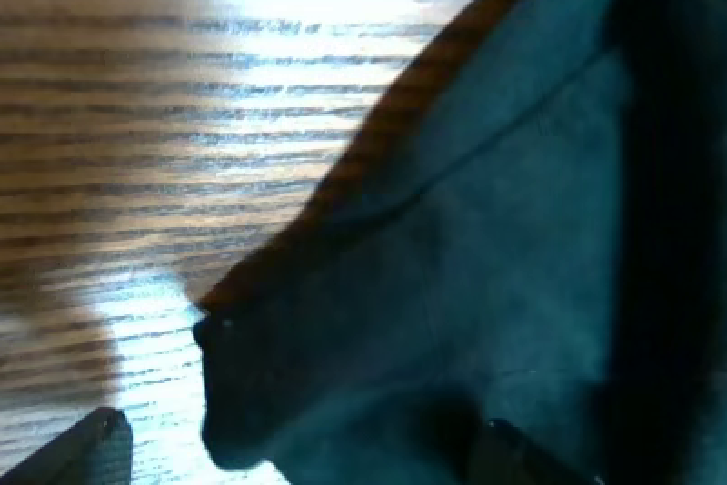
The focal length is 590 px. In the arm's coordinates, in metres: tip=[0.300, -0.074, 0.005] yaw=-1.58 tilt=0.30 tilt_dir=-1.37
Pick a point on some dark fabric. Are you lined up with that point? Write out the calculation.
Dark fabric: pixel (600, 275)
Where the gripper would land: (285, 402)
Error right in the picture: about 0.060 m
Error up in the picture: about 0.020 m
Picture right, in the arm's axes = (cos(yaw), sin(yaw)) = (cos(-1.58), sin(-1.58)) = (-0.009, -1.000)
Picture up, in the arm's axes = (-sin(yaw), cos(yaw)) = (1.000, -0.009)
Move = error right * picture right + error up * picture up = 0.060 * (-0.009, -1.000) + 0.020 * (1.000, -0.009) = (0.019, -0.060) m
New position = tip + move = (0.300, -0.074) + (0.019, -0.060) = (0.319, -0.134) m
Length of the move = sqrt(0.019^2 + (-0.060)^2) = 0.063 m
Lined up (within 0.02 m)? 0.063 >= 0.02, so no
